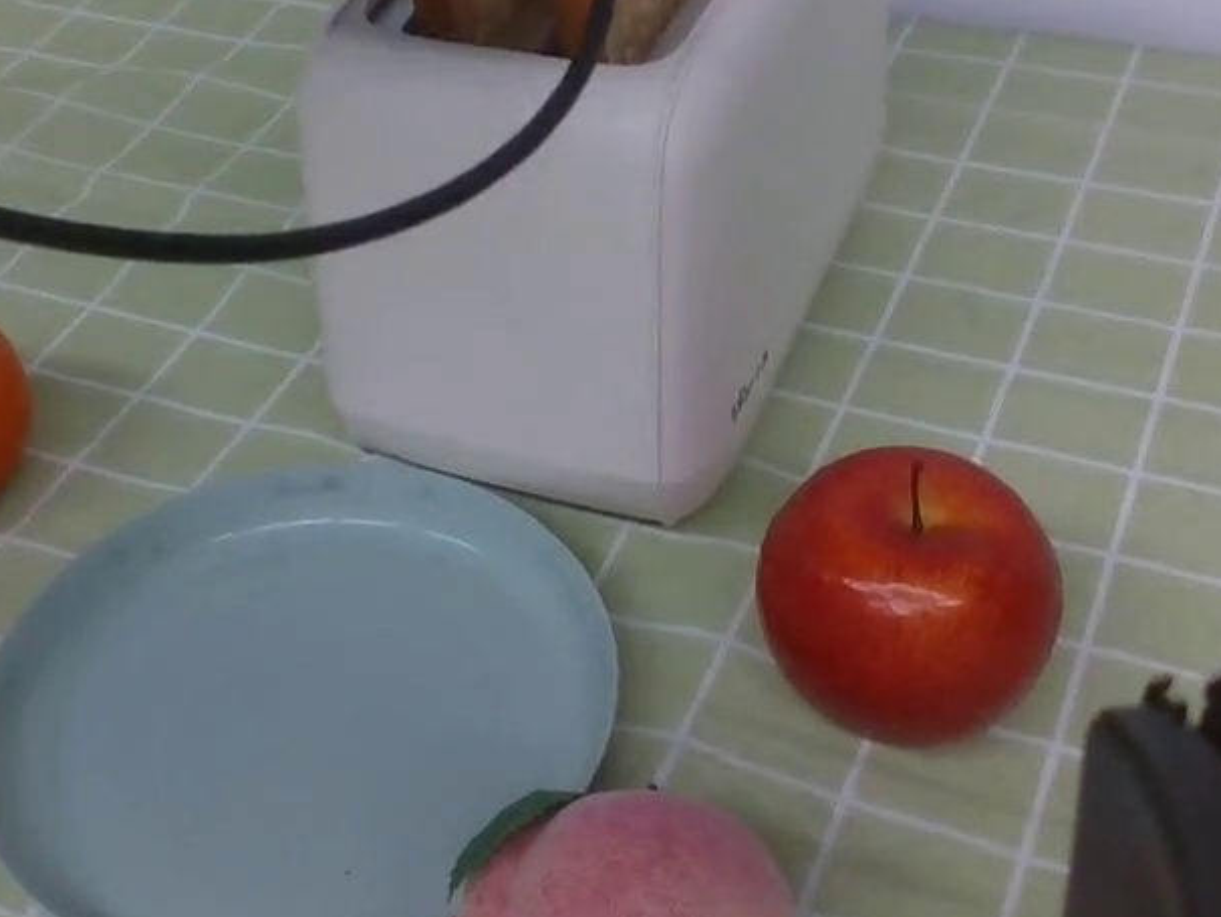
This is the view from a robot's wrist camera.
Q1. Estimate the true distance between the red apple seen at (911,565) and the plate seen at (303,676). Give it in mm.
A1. 186 millimetres.

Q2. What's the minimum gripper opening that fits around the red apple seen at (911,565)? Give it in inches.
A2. 3.1 inches.

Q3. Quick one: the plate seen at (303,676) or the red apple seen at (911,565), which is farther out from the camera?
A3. The plate.

